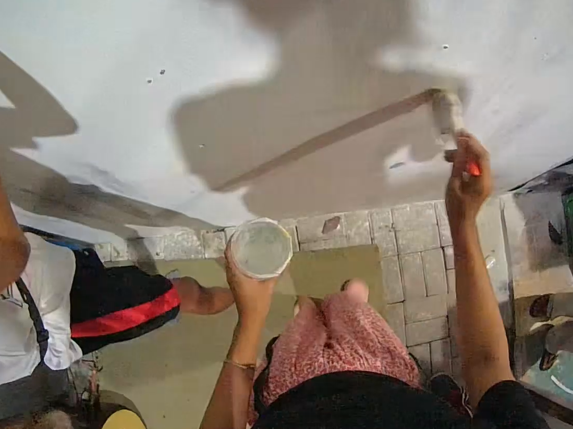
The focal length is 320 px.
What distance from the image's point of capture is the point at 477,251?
389 mm

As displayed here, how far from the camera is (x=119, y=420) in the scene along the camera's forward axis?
1.138 meters

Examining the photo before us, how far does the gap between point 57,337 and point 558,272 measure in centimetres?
220.5

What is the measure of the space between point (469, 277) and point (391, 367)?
188 millimetres

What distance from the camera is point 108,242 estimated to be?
1.506m

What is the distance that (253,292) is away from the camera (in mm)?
477

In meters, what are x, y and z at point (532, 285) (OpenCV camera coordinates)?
(1.351, 0.401, 1.352)

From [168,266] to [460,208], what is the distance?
4.511 ft

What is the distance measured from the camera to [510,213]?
142.7cm

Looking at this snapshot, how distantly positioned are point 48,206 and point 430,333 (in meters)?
1.726

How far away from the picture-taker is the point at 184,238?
146.5cm

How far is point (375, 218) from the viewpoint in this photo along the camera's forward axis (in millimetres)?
1387

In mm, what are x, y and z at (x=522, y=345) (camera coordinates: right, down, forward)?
(1297, 738, 1306)

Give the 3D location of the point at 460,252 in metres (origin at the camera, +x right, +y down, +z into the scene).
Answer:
(0.250, 0.056, 0.412)

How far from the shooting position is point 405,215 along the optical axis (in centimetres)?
138.5

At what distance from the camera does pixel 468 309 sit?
0.380 meters
